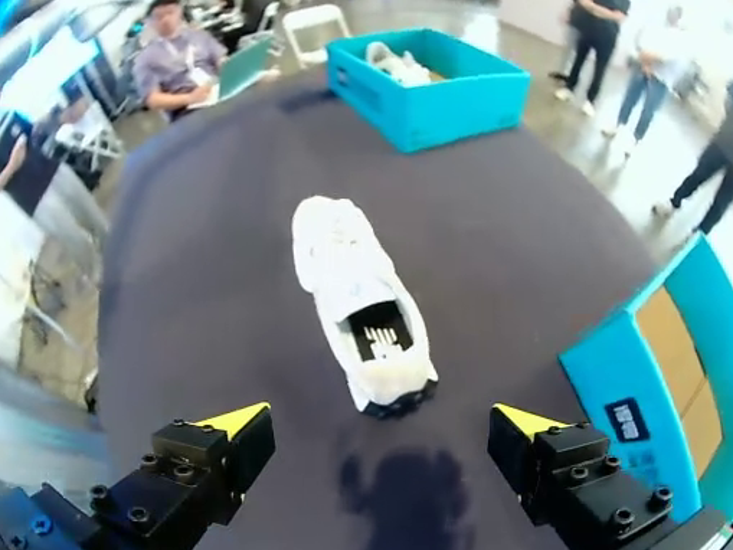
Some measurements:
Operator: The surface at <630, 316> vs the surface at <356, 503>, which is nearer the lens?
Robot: The surface at <630, 316> is closest.
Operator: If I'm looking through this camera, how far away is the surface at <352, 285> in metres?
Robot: It's about 0.280 m away.
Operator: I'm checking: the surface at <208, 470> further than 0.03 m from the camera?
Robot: Yes.
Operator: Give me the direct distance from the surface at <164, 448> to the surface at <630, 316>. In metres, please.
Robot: Around 0.319 m.
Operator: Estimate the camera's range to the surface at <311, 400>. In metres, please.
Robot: Its depth is about 0.316 m.
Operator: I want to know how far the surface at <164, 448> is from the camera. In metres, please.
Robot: It's about 0.063 m away.
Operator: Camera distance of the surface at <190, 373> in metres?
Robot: About 0.340 m.
